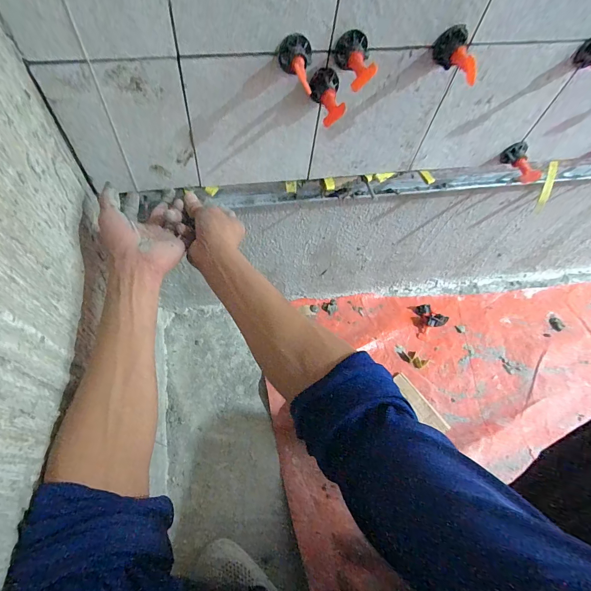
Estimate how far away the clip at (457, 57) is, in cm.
33.1
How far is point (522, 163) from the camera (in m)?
0.46
